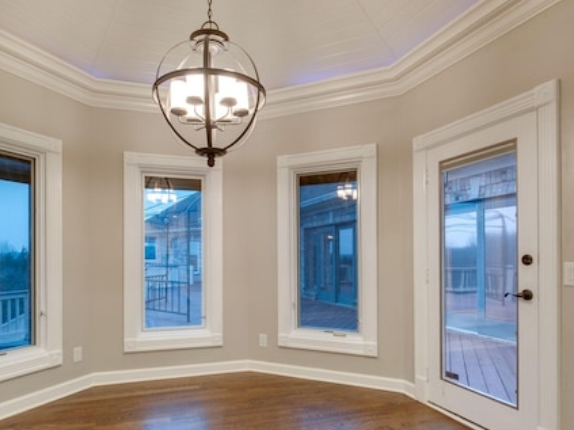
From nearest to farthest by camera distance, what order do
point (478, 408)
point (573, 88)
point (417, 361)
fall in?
point (573, 88)
point (478, 408)
point (417, 361)

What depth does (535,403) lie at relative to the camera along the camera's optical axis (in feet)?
7.92

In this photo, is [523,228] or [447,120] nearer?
[523,228]

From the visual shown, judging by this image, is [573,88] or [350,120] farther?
[350,120]

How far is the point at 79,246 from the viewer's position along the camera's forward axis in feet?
11.0

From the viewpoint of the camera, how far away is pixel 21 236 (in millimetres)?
3021

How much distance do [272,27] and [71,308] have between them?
290 cm

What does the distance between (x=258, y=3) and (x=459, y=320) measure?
283 centimetres

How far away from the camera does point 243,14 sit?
3.29 meters

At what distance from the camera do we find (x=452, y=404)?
2.97 meters

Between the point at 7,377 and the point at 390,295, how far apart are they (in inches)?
123

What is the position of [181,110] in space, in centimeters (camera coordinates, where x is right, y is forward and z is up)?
(-51, 190, 49)

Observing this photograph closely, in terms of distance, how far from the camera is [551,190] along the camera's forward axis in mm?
2401

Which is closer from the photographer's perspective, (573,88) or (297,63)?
(573,88)

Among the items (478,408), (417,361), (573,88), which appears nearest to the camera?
(573,88)

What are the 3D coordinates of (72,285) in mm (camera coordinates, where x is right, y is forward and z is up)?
(-1853, 3248, -611)

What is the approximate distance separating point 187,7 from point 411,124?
200 cm

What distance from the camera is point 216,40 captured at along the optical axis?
1.94m

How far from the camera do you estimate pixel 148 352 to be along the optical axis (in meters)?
3.58

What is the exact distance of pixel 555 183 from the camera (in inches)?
94.0

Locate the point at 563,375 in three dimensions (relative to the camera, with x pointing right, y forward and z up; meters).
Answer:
(1.50, 2.29, -0.89)

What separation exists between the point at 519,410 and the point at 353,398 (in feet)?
3.91

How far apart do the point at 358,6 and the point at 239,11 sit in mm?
911
